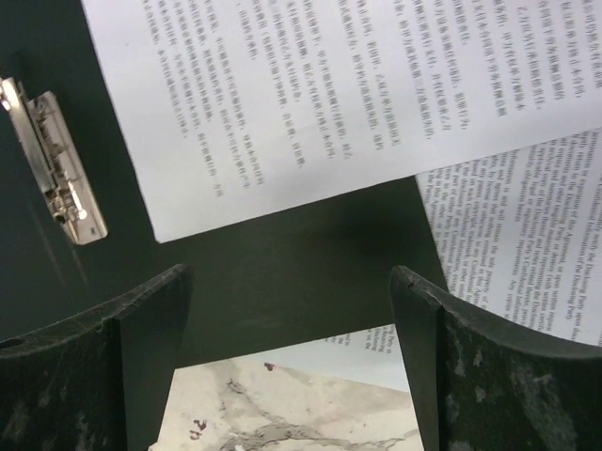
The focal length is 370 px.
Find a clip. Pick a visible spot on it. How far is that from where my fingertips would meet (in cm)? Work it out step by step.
Where the fingertips would meet: at (289, 276), depth ≈ 14.9 cm
Clip: at (39, 122), depth ≈ 24.1 cm
Ahead = object depth − fingertip depth = 24.1 − 14.9 = 9.2 cm
Right of the fingertips ≈ -16.9 cm
Down from the fingertips ≈ -8.9 cm
Total distance = √(ahead² + right² + down²) = √(9.2² + (-16.9)² + (-8.9)²) = 21.2 cm
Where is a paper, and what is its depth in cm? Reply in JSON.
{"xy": [260, 107], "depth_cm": 21.0}
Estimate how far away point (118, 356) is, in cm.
9.2
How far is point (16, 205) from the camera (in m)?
0.26
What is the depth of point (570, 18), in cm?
17.1
